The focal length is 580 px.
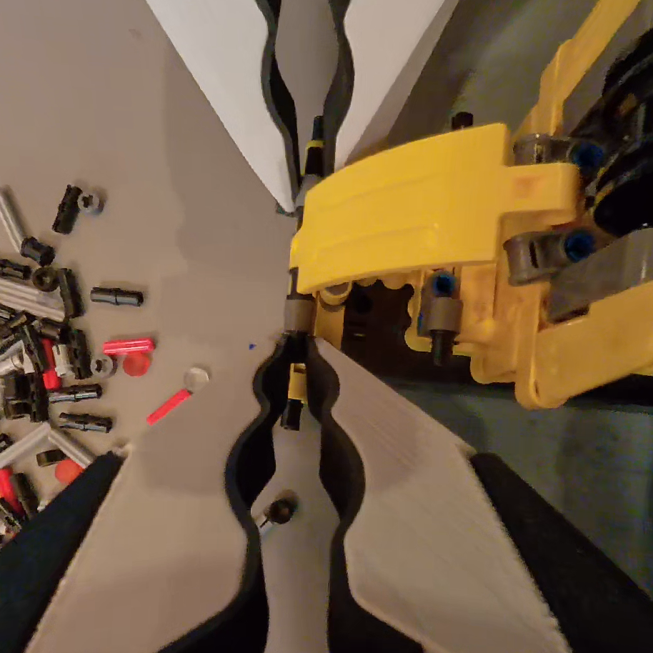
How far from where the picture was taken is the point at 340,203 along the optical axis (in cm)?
12.7

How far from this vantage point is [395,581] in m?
0.071

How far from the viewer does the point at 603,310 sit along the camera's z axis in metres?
0.089

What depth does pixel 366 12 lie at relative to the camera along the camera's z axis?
12.0 centimetres

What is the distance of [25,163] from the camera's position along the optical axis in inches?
7.92

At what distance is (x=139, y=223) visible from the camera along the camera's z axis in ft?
0.646

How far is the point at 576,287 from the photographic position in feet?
0.321

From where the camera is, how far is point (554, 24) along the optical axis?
0.695 ft
